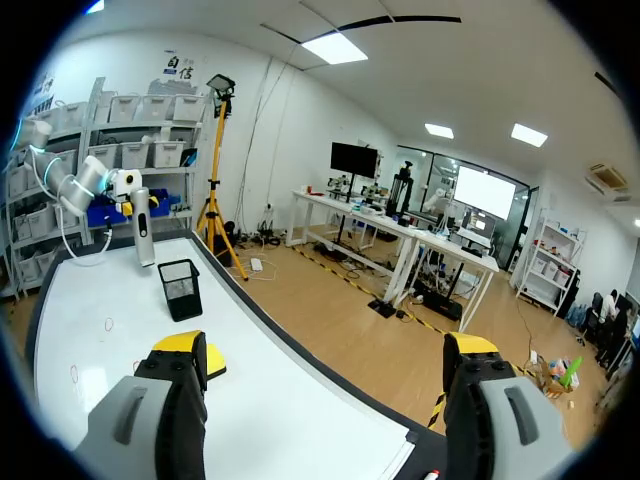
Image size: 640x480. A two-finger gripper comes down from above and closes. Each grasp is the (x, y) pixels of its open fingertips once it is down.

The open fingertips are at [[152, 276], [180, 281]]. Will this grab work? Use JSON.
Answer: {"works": true}

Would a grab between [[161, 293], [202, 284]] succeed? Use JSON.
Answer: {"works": true}

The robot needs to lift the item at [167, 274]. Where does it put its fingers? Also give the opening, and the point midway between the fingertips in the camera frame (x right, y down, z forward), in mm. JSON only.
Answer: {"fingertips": [[158, 283], [198, 278]], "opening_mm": 90, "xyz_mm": [-290, 72, 340]}

